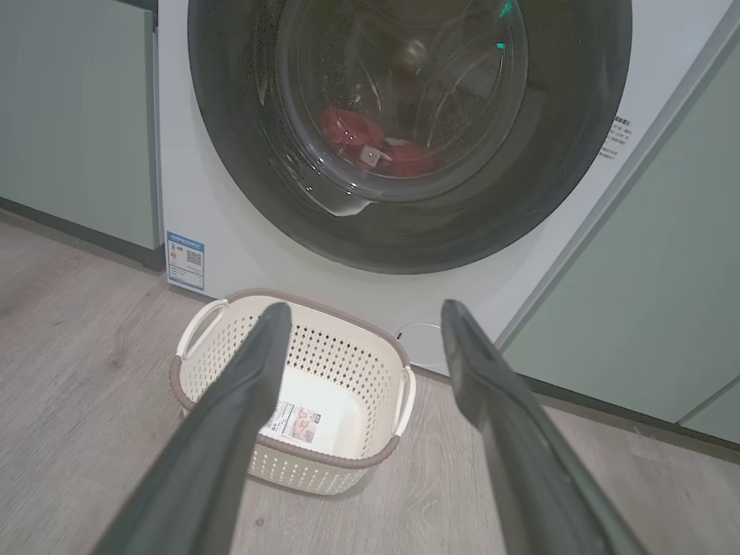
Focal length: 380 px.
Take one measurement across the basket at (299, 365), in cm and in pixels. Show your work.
True span ≈ 26.4 cm
Edges: (258, 476), (322, 305)
Apparent span = √((322 − 258)² + (476 − 305)²) = 183 px
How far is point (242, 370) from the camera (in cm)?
8.3
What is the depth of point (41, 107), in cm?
56.7
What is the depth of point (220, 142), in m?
0.508
